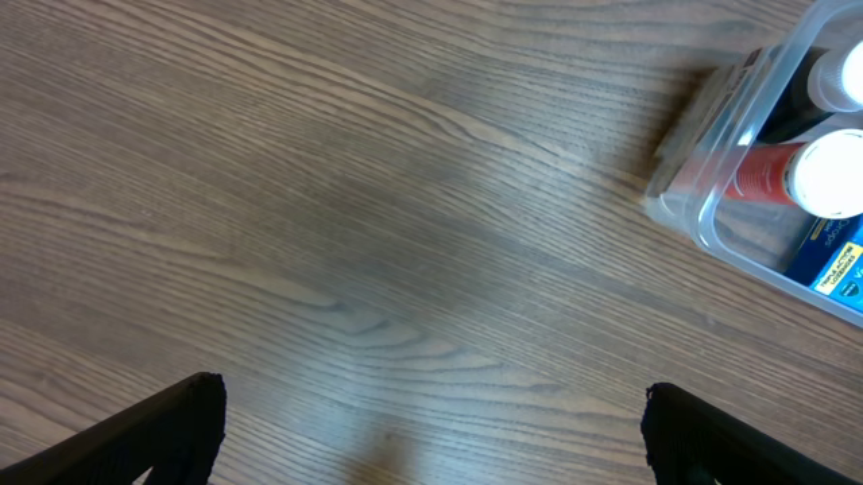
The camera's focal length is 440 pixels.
Find the depth of the white cap at (825, 167).
=> 173 millimetres
distance left right from fingers to the container at (747, 231)?
=> Right by 224 millimetres
Do we move right or left to line up with the white cap at (825, 167)?
=> Right
how far forward along the gripper's axis is the container at (747, 231) relative to the finger tips
=> 212 millimetres
Self-check: in my camera frame, up or down to aim at the white cap at (825, 167)?
=> Up
